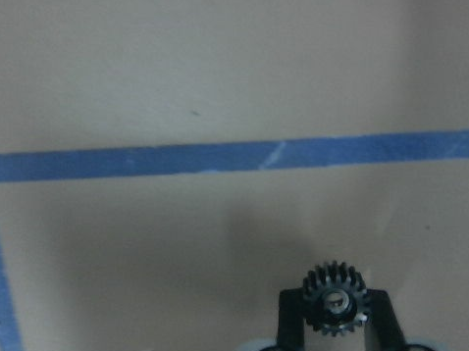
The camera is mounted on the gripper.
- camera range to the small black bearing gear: 6 in
